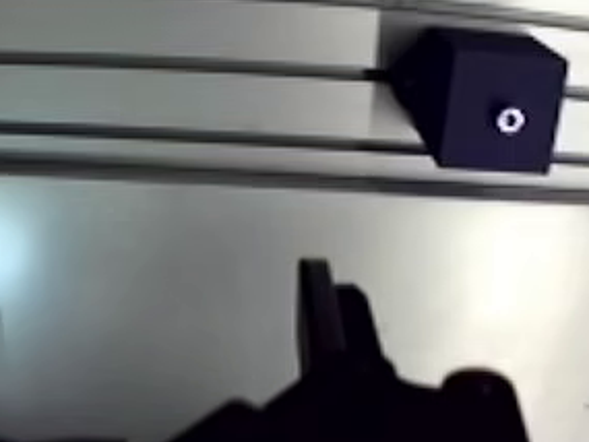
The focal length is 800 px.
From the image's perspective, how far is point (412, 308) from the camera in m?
0.59

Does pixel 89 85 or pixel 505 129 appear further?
pixel 89 85

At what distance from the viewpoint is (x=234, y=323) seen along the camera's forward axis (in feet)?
1.94

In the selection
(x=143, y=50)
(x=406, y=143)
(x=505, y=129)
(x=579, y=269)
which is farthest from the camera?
(x=579, y=269)

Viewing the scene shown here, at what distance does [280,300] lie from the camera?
0.58 m

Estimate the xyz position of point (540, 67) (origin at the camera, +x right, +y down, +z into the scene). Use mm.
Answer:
(148, -91, 454)

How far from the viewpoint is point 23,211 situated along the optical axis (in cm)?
53.6

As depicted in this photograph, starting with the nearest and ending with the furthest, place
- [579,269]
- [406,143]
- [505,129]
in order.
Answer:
[505,129]
[406,143]
[579,269]

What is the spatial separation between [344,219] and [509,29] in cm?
17.5

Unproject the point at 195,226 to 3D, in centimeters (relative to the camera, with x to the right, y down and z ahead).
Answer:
(-6.9, 0.4, 55.2)

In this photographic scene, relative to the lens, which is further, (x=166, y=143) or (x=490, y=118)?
(x=166, y=143)

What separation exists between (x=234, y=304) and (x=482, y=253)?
188mm

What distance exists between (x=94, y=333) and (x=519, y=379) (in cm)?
34.4

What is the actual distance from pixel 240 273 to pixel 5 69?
0.724ft

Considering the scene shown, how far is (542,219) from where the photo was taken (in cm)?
57.0

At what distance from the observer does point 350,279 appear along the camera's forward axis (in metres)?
0.58

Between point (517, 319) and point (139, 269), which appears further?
point (517, 319)

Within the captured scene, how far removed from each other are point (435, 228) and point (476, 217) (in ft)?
0.10

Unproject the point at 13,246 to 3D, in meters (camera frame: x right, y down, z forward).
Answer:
(-0.203, 0.020, 0.549)

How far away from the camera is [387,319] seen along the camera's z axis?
59.8 centimetres

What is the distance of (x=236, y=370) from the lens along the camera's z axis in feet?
2.01

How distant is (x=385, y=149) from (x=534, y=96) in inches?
4.87

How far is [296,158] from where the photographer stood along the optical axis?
546 mm
